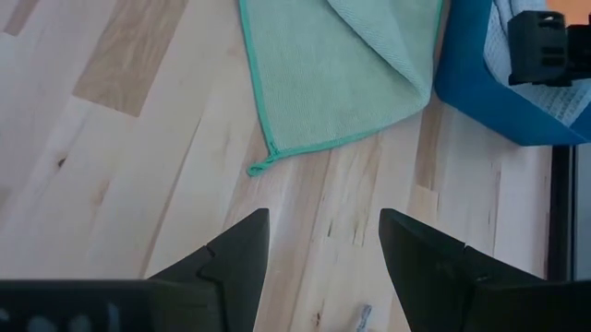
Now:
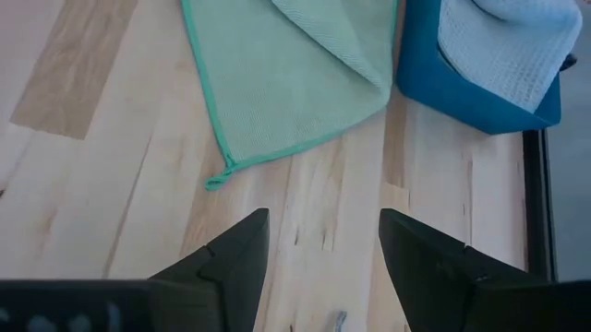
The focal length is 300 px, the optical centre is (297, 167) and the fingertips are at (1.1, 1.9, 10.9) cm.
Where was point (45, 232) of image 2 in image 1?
[98, 204]
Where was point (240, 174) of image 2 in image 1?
[281, 162]
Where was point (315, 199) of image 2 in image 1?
[349, 194]
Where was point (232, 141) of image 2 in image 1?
[276, 130]
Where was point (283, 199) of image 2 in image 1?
[320, 191]
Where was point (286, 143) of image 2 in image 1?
[327, 136]
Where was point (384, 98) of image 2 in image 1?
[424, 100]
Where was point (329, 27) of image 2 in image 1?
[376, 25]
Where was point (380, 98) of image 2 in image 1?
[420, 100]
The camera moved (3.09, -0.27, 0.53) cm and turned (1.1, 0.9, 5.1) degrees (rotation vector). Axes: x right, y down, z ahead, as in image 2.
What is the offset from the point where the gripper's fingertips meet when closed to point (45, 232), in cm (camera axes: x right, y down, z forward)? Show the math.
Match in image 1: (98, 204)
Lens distortion: small
Corrected for the turn = (98, 204) rotated by (-1.1, -0.9, -5.1) degrees = (95, 228)
Parallax in x = 95 - 45 = 50 px
Pixels from centre = 95 - 297 = -202 px
Depth = (focal length * move right - pixels from centre * move ahead) / parallax = (300 * 3.09 - (-202) * 0.53) / 50 = (927 - (-107.06)) / 50 = 1034.06 / 50 = 20.7 cm
Right of the camera: about -17.6 cm
Down from the camera: about 4.6 cm
Offset = (right, down, depth) - fingertips = (-17.6, 4.6, 20.7) - (1.1, 1.9, 10.9) = (-18.7, 2.7, 9.8) cm
Is that point where the fingertips would close? no
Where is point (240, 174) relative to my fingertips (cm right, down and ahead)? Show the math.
Match in image 1: (281, 162)
Lens distortion: small
Corrected for the turn = (281, 162) rotated by (-1.1, -0.9, -5.1) degrees = (276, 169)
Parallax in x = 276 - 240 = 36 px
Pixels from centre = 276 - 297 = -21 px
Depth = (focal length * move right - pixels from centre * move ahead) / parallax = (300 * 3.09 - (-21) * 0.53) / 36 = (927 - (-11.13)) / 36 = 938.13 / 36 = 26.1 cm
Right of the camera = (x - centre x) * depth / focal length = (240 - 297) * 26.1 / 300 = -5.0 cm
Down from the camera = (y - centre y) * depth / focal length = (174 - 167) * 26.1 / 300 = 0.6 cm
Offset = (right, down, depth) - fingertips = (-5.0, 0.6, 26.1) - (1.1, 1.9, 10.9) = (-6.1, -1.3, 15.2) cm
Is that point where the fingertips would close? no
